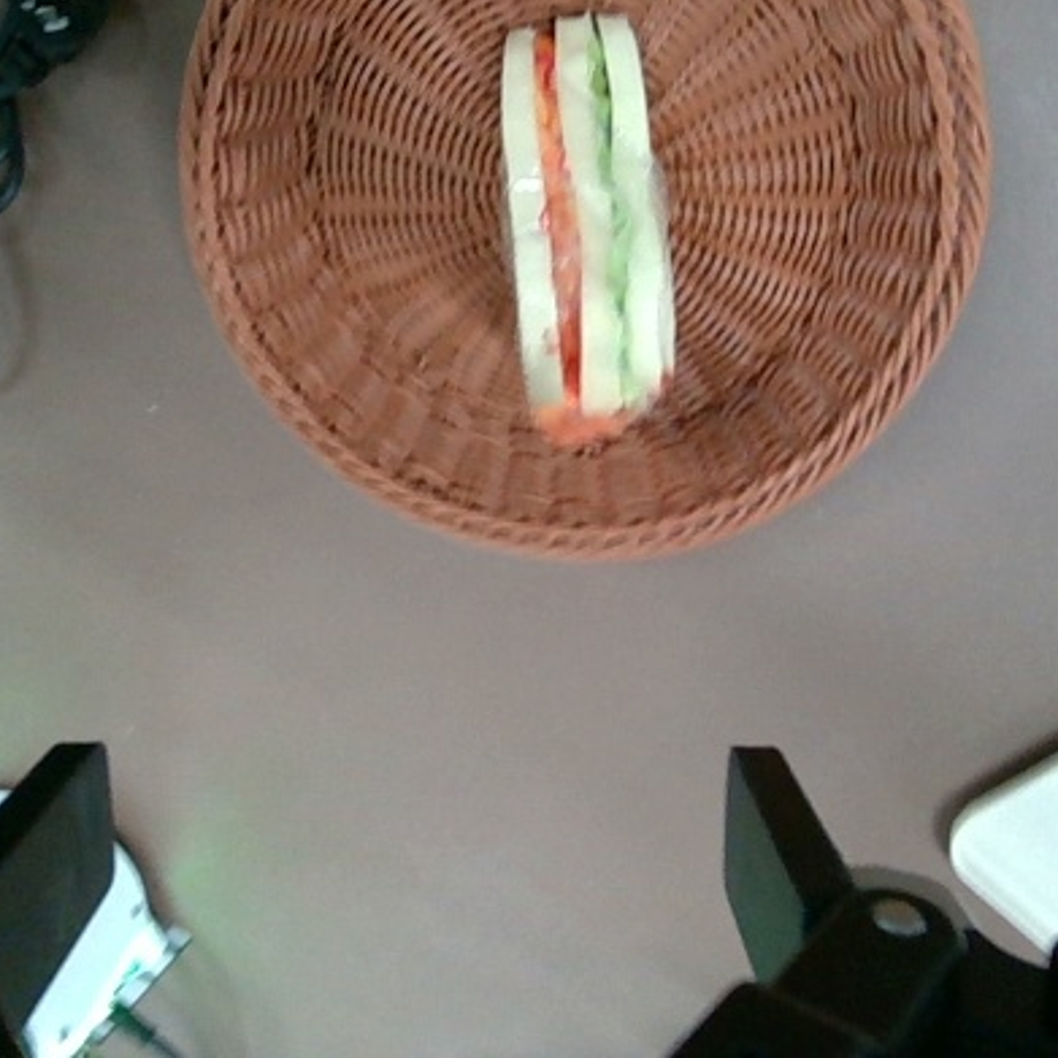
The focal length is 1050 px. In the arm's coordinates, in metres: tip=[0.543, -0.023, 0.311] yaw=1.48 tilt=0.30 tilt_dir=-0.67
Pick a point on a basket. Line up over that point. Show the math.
Basket: pixel (309, 85)
Where the gripper would land: (559, 348)
Gap right in the image ≈ -0.111 m
Gap up in the image ≈ 0.070 m
Image right, in the arm's axes = (cos(yaw), sin(yaw)) = (cos(1.48), sin(1.48)) = (0.091, 0.996)
Image up, in the arm's axes = (-sin(yaw), cos(yaw)) = (-0.996, 0.091)
Move = gap right × image right + gap up × image up = -0.111 × (0.091, 0.996) + 0.070 × (-0.996, 0.091) = (-0.080, -0.104) m
New position = tip + move = (0.543, -0.023) + (-0.080, -0.104) = (0.463, -0.127) m
Length of the move = √((-0.080)² + (-0.104)²) = 0.131 m
Lined up already (within 0.02 m)? 0.131 ≥ 0.02, so no
